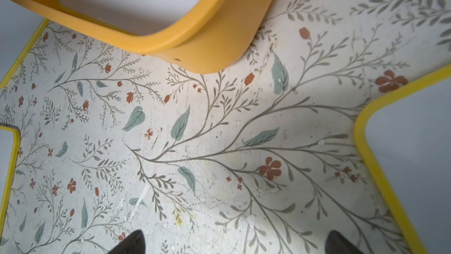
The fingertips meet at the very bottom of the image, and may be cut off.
claw tip to the loose board @ (442, 161) distance - 12.0 centimetres.
